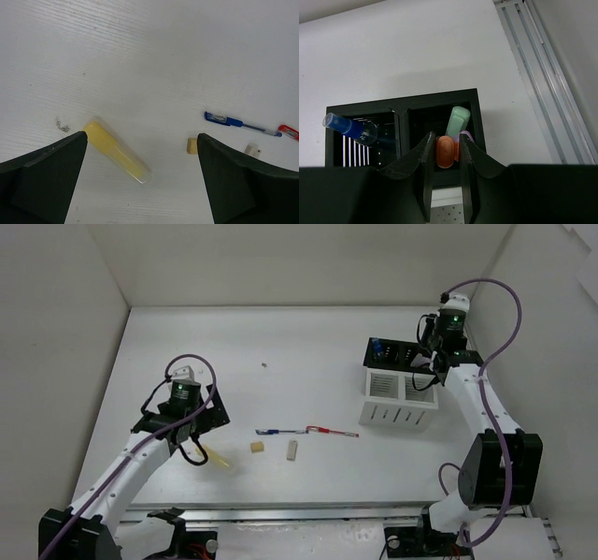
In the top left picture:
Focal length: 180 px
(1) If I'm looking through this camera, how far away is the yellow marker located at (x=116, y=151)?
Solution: Roughly 23.9 cm.
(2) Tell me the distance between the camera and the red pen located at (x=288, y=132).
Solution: Roughly 30.3 cm.
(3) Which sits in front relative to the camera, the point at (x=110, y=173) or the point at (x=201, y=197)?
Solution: The point at (x=110, y=173).
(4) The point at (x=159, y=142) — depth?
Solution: Roughly 26.0 cm.
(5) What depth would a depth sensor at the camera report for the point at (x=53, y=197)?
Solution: Roughly 9.8 cm.
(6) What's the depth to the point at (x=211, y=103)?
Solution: Roughly 26.7 cm.
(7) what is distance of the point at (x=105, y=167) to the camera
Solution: Roughly 25.1 cm.
